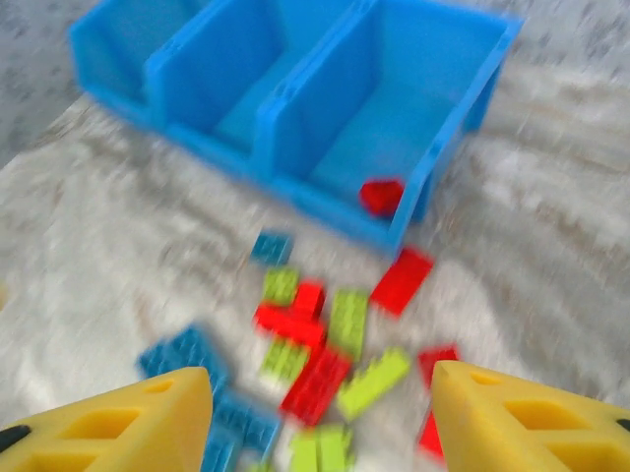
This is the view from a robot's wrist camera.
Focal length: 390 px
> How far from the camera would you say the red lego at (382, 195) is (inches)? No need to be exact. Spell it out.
Fifteen inches
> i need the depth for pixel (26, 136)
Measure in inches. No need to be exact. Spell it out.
Twenty-three inches
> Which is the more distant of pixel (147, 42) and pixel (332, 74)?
Pixel (147, 42)
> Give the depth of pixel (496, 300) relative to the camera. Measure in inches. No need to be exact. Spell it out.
Fourteen inches
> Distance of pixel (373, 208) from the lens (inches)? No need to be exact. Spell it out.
Fifteen inches
